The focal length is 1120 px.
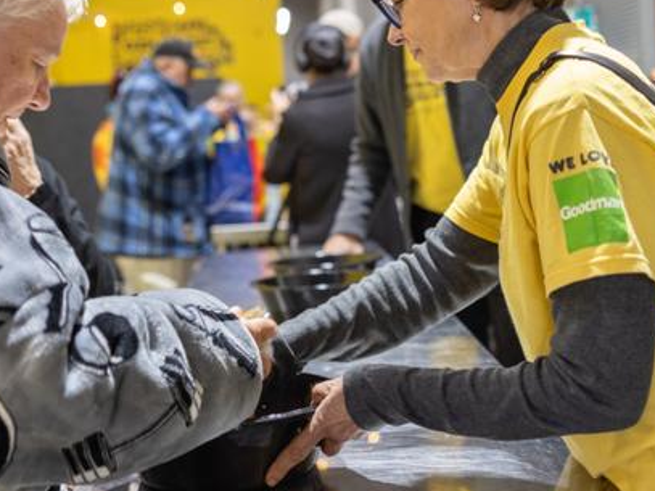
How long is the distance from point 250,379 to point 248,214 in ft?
18.2

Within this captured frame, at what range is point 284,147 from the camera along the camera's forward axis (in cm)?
481

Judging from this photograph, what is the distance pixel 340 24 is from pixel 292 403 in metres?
3.74

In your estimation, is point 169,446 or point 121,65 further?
point 121,65

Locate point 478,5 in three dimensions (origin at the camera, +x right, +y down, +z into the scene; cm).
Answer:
(19, -30, 139)

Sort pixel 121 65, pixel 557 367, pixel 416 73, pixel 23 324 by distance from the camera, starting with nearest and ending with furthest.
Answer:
pixel 23 324 < pixel 557 367 < pixel 416 73 < pixel 121 65

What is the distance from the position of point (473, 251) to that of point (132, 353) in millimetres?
804

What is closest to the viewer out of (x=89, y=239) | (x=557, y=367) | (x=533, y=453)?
(x=557, y=367)

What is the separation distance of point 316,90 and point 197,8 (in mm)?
6059

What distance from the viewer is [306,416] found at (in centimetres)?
136

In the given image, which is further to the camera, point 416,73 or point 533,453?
point 416,73

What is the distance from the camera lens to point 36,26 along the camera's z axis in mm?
1315

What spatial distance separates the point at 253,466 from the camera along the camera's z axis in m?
1.33

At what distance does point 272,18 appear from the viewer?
34.7ft

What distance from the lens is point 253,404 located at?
122 centimetres

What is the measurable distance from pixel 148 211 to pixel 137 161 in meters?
0.25

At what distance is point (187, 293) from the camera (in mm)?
1238

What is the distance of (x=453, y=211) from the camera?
1.77m

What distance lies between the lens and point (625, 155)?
46.2 inches

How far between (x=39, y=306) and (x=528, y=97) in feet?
1.93

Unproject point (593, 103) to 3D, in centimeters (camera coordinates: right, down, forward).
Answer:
(27, -15, 118)

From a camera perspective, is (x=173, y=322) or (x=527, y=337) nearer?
(x=173, y=322)

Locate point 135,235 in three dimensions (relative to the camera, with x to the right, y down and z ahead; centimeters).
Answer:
(-93, -5, 538)
